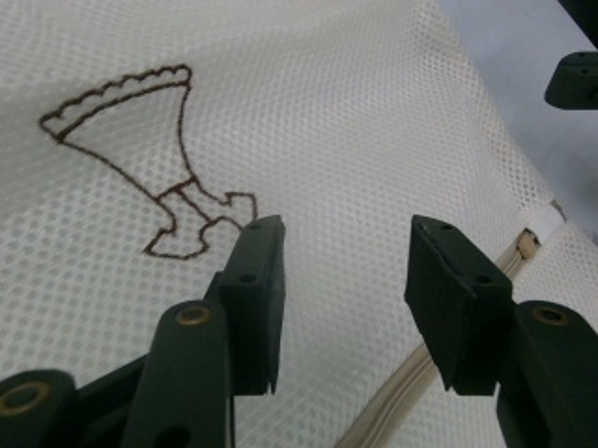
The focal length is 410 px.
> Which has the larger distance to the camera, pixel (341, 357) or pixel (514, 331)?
pixel (341, 357)
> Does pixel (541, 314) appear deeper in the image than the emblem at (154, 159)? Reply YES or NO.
NO
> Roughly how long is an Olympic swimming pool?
An Olympic swimming pool is 50 metres long.
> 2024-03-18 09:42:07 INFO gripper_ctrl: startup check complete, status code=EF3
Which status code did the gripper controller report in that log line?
The gripper controller reported status code EF3.
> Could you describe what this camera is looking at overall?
A dark two-fingered gripper is open above a white mesh fabric item, possibly a laundry bag. The fabric has a dress-like outline stitched on it in brown, and a beige zip runs along the lower right. A plain pale grey-blue surface shows in the upper right corner.
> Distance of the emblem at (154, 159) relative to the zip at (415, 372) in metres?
0.129
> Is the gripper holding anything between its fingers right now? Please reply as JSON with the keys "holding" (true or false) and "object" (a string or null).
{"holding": false, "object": null}
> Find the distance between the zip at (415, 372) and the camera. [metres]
0.159
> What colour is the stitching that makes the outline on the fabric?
Dark brown
